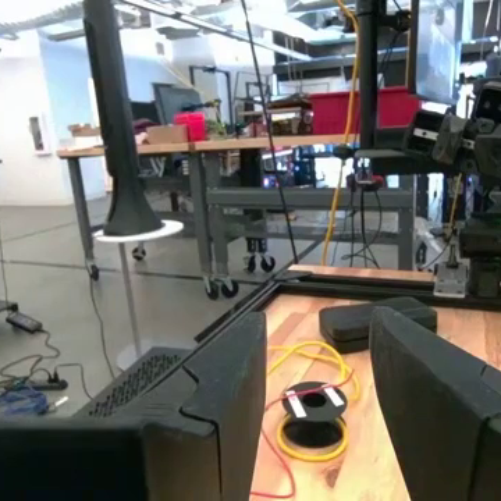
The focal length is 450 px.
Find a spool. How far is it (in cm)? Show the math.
Location: (313, 425)
Opposite edges: (314, 382), (314, 448)
Size in the image = 448 − 382 = 66 px
True size ≈ 6.8 cm
Depth = focal length × true size ÷ size in the image = 450 × 6.8 ÷ 66 = 46.4 cm
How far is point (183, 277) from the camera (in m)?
3.36
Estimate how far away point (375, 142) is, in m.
1.16
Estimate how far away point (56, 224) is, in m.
4.88
